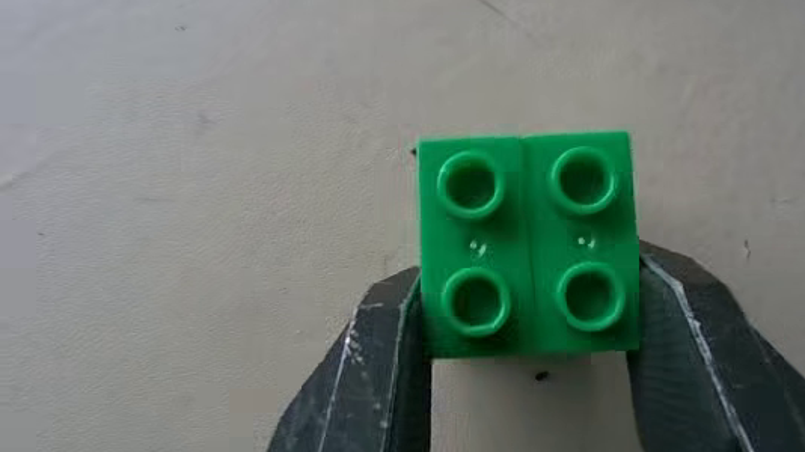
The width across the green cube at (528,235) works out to 3.3cm.
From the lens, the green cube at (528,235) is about 9.2cm away.
